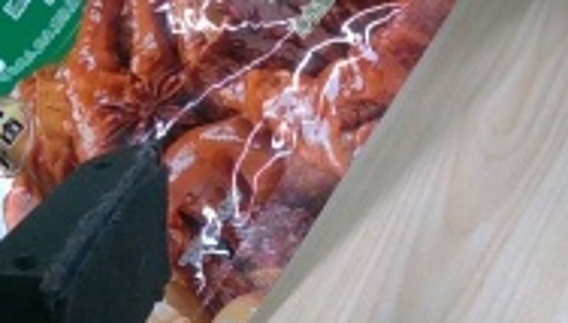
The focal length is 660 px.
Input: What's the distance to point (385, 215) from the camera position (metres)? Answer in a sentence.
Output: From the viewpoint of this photo, point (385, 215) is 0.204 metres away.
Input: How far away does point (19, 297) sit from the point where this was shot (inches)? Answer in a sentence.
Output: The camera sees point (19, 297) at a depth of 2.8 inches.
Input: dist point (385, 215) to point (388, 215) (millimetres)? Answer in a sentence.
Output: The distance from point (385, 215) to point (388, 215) is 1 millimetre.
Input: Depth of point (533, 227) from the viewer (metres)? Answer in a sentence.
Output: The z-distance from the camera to point (533, 227) is 0.205 metres.
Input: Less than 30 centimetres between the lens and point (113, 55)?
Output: yes
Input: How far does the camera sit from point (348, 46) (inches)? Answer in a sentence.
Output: Point (348, 46) has a depth from the camera of 8.0 inches.
